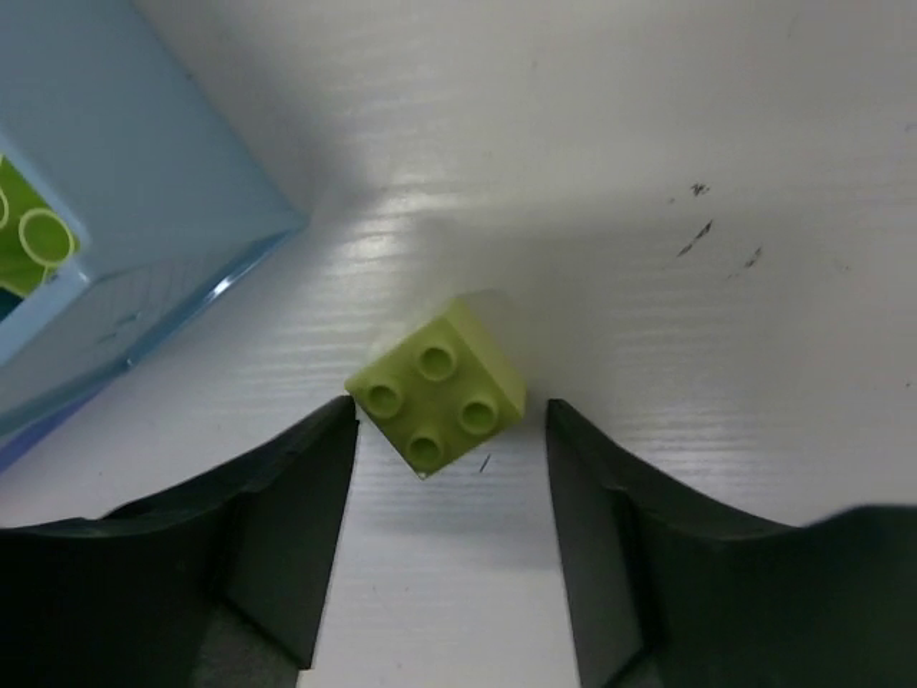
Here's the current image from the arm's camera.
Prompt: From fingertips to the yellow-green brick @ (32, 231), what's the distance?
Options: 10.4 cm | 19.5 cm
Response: 10.4 cm

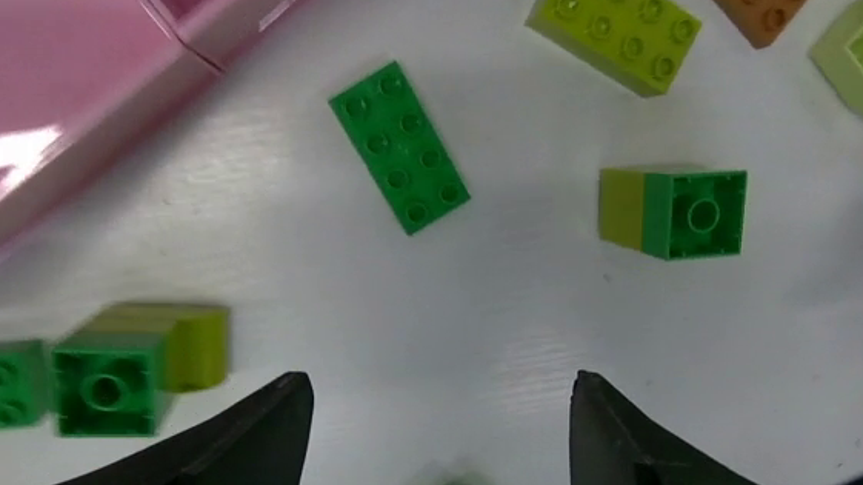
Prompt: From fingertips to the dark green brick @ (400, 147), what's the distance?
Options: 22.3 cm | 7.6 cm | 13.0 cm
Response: 13.0 cm

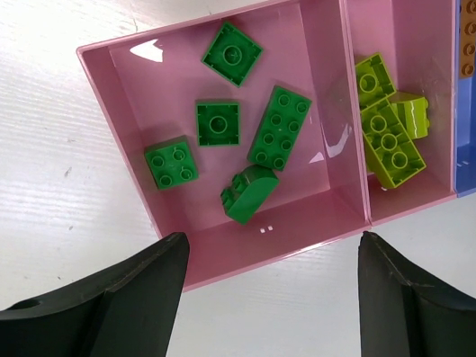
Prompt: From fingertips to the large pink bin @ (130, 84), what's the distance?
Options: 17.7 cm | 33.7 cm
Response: 17.7 cm

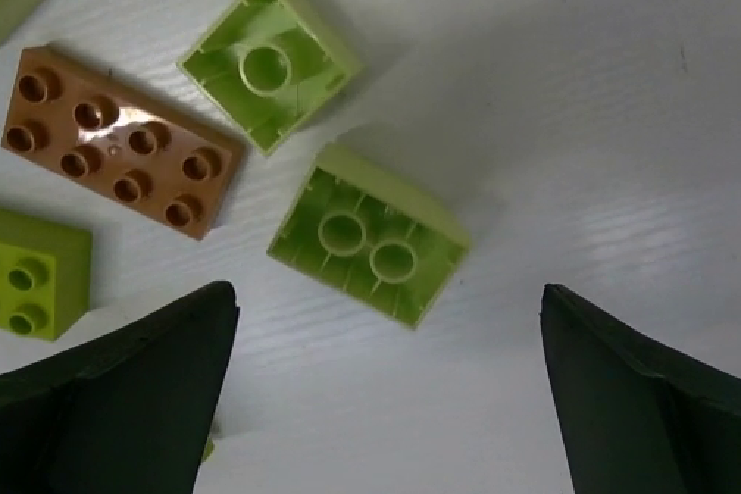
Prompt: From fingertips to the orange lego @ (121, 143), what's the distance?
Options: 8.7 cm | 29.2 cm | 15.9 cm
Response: 8.7 cm

